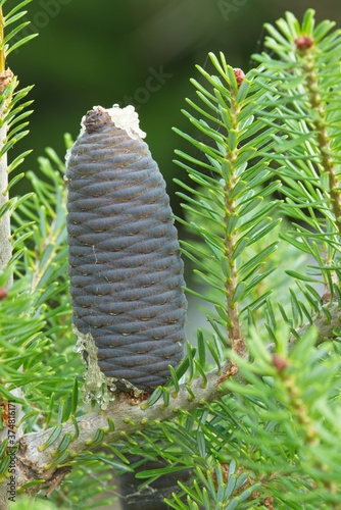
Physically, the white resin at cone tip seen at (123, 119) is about 1.4 centimetres in length.
